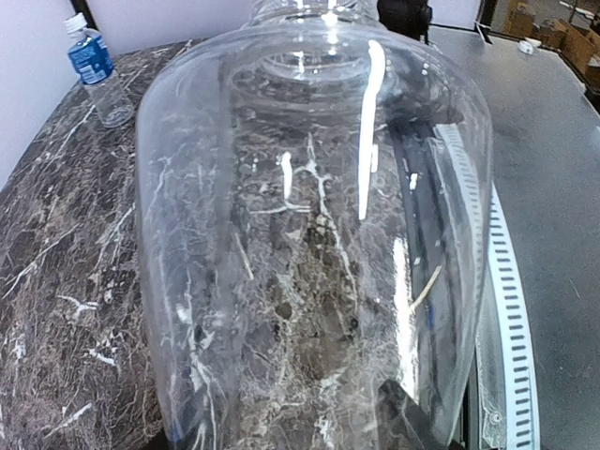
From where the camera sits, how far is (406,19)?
409 mm

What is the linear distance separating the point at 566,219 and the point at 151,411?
0.54 m

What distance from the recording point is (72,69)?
634mm

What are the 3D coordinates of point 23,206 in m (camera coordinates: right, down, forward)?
(-0.450, -0.031, 0.411)

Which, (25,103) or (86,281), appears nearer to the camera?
(86,281)

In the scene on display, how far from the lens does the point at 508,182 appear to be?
358 mm

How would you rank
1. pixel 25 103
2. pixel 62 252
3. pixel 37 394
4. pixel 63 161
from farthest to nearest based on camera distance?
pixel 25 103 > pixel 63 161 > pixel 62 252 > pixel 37 394

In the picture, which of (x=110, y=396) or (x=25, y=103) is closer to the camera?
(x=110, y=396)

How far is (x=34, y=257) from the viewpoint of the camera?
0.35 m

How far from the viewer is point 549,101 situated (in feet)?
1.49

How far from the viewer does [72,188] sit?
417 mm

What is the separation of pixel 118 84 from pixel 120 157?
0.13 metres

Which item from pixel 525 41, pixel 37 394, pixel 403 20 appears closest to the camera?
pixel 37 394

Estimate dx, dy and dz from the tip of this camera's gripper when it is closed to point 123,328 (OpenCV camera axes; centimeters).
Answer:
(-18.1, 5.6, 20.6)

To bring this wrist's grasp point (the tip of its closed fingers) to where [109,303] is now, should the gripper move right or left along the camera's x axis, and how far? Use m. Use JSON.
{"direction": "left", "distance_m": 0.207}

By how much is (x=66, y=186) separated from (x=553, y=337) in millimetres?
682

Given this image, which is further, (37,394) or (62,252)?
(62,252)

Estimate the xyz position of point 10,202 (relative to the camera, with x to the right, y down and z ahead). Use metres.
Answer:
(-0.500, -0.039, 0.420)

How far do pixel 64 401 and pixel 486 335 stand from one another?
445mm

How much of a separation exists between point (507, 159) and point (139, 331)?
511mm

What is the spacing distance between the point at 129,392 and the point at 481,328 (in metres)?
0.35

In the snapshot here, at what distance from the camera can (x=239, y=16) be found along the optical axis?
66.2 centimetres

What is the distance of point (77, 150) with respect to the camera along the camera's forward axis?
0.47 meters

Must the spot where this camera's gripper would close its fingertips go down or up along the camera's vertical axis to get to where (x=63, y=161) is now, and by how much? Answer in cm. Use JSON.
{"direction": "up", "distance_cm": 16.4}

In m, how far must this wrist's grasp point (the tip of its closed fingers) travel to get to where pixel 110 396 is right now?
0.28

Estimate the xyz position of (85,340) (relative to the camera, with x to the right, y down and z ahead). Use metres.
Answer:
(-0.228, 0.128, 0.291)

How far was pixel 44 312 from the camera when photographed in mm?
310
